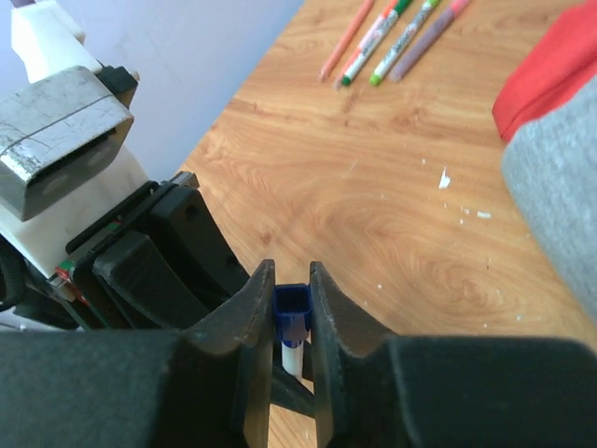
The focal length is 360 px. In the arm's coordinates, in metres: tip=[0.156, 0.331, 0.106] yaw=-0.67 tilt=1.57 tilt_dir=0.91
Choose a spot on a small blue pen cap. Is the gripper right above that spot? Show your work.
Small blue pen cap: at (291, 298)
Spot straight below the gripper: (399, 345)
Offset right in the picture ≈ 0.009 m, ignoring height (the point only appears left of the landing spot because of the viewpoint)
Offset up in the picture ≈ -0.017 m, ignoring height (the point only appears above the landing spot because of the viewpoint)
Picture right, in the arm's axes = (cos(yaw), sin(yaw)) = (cos(-0.67), sin(-0.67)) = (0.784, -0.621)
Picture up, in the arm's axes = (-sin(yaw), cos(yaw)) = (0.621, 0.784)
Move = offset right · picture right + offset up · picture up = 0.009 · (0.784, -0.621) + (-0.017) · (0.621, 0.784) = (-0.004, -0.019) m
Target = tip + move = (0.156, 0.331) + (-0.004, -0.019) = (0.152, 0.312) m
Distance to move = √((-0.004)² + (-0.019)²) = 0.019 m
Lined up (within 0.02 m)? 0.019 < 0.02, so yes
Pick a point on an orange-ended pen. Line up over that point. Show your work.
Orange-ended pen: at (357, 21)
Spot straight below the gripper: (399, 345)
Offset right in the picture ≈ 0.026 m, ignoring height (the point only appears left of the landing spot because of the viewpoint)
Offset up in the picture ≈ 0.406 m
Picture right, in the arm's axes = (cos(yaw), sin(yaw)) = (cos(-0.67), sin(-0.67)) = (0.784, -0.621)
Picture up, in the arm's axes = (-sin(yaw), cos(yaw)) = (0.621, 0.784)
Move = offset right · picture right + offset up · picture up = 0.026 · (0.784, -0.621) + 0.406 · (0.621, 0.784) = (0.273, 0.302) m
Target = tip + move = (0.156, 0.331) + (0.273, 0.302) = (0.429, 0.633) m
Distance to move = √(0.273² + 0.302²) = 0.407 m
Lined up before moving (within 0.02 m)? 0.407 ≥ 0.02, so no
